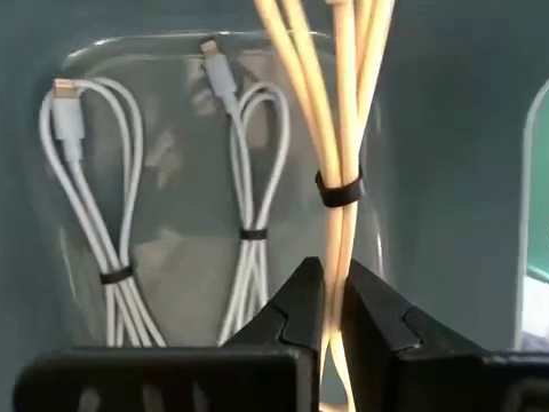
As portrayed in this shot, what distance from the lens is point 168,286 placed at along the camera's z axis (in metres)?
0.19

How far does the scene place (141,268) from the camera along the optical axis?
0.18 meters

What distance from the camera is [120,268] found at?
6.82 inches

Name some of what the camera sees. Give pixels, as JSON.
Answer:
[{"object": "beige cable", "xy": [349, 126]}]

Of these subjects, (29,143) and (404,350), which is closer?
(404,350)

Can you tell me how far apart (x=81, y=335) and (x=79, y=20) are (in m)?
0.14

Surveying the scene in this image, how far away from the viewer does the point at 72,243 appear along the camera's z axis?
0.17 m

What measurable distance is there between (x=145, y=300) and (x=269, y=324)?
134 millimetres

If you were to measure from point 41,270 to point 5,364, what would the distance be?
0.125ft

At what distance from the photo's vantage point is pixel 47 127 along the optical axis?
0.15 meters

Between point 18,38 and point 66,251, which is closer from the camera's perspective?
point 18,38

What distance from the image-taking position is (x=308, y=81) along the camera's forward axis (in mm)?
84

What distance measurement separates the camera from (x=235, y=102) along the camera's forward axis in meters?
0.18

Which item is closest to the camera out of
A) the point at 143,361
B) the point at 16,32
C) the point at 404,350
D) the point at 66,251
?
the point at 143,361

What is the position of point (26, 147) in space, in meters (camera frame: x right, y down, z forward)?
(-0.101, -0.024, 0.155)

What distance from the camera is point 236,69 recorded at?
0.601 feet

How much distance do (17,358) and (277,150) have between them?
147mm

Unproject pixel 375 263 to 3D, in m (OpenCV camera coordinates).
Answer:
(0.059, 0.034, 0.212)
